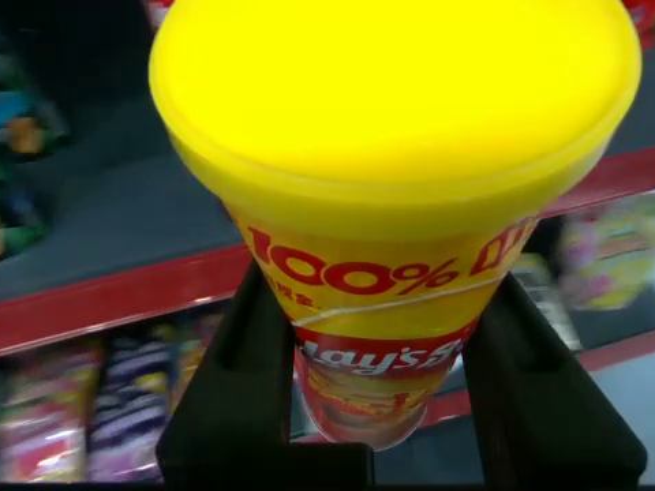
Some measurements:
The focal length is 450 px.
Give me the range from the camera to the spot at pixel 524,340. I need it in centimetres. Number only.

8.4

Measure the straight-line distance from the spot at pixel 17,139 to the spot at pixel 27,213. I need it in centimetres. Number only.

12.8

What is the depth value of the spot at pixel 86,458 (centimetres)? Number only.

64.8

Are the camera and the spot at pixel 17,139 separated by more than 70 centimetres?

nope

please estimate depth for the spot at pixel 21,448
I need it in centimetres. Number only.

65.4

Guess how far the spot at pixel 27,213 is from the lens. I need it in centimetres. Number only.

36.0

